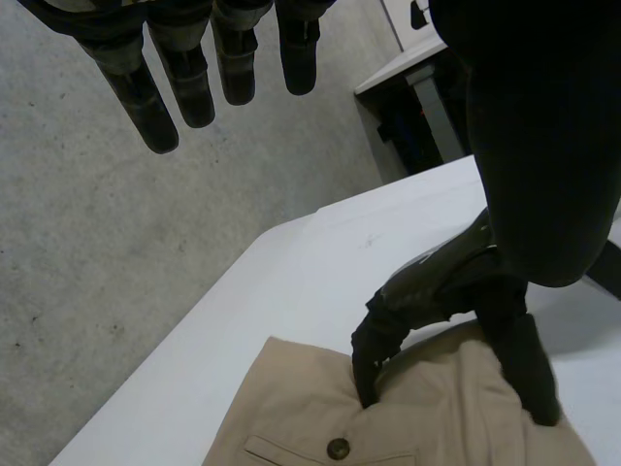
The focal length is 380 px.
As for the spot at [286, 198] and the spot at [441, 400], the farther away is the spot at [286, 198].
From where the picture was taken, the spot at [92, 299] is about 0.62 m away.
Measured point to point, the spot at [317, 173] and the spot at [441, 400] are 1.07 m apart.
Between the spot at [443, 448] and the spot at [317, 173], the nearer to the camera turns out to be the spot at [443, 448].
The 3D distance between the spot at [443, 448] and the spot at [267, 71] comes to 1.17 m.
